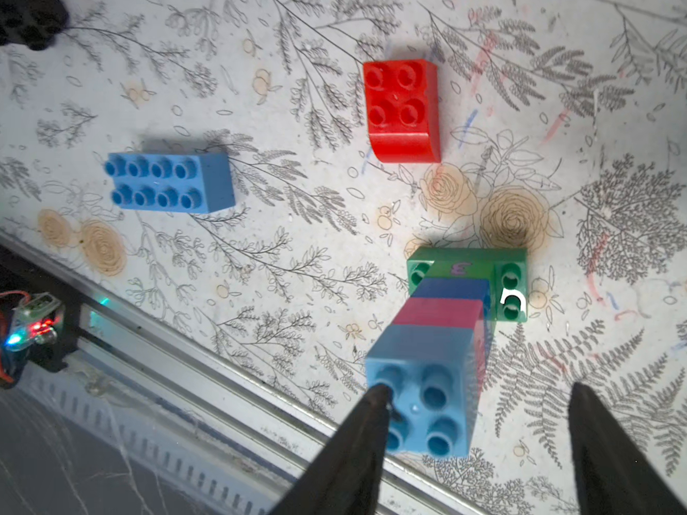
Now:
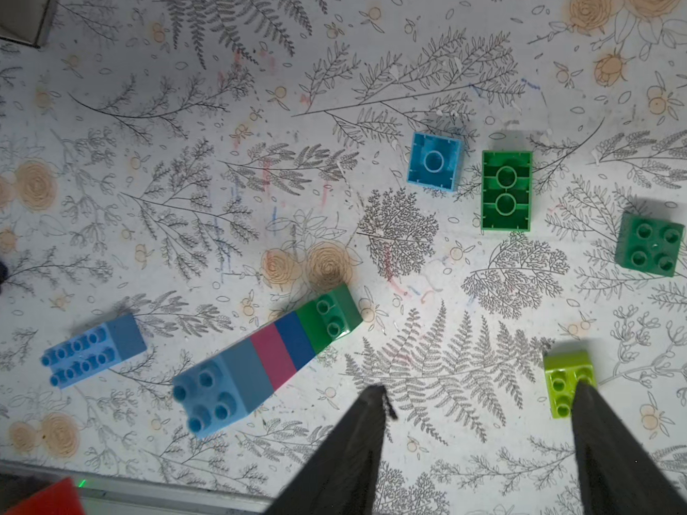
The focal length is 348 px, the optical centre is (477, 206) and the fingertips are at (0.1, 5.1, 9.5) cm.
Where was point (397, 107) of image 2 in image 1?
out of view
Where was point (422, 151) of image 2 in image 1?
out of view
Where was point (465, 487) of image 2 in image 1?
[558, 512]
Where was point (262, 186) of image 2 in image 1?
[470, 71]
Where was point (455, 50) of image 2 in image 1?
out of view
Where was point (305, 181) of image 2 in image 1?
[536, 96]
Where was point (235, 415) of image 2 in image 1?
[455, 445]
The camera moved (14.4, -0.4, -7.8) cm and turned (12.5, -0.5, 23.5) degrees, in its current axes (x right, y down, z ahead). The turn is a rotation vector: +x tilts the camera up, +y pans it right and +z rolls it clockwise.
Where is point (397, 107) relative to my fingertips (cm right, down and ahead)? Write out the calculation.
Same point in image 1: out of view, so can't triangulate
Estimated depth ≈ 24.8 cm
Right of the camera ≈ -5.7 cm
Down from the camera ≈ -6.6 cm
From the fingertips = (right, down, depth) − fingertips = (-5.7, -6.6, 24.8) − (0.1, 5.1, 9.5) = (-5.8, -11.7, 15.3) cm
Between the fingers? no
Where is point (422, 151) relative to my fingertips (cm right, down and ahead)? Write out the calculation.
Same point in image 1: out of view, so can't triangulate
Estimated depth ≈ 22.9 cm
Right of the camera ≈ -3.6 cm
Down from the camera ≈ -3.4 cm
From the fingertips = (right, down, depth) − fingertips = (-3.6, -3.4, 22.9) − (0.1, 5.1, 9.5) = (-3.7, -8.5, 13.4) cm
Between the fingers? no
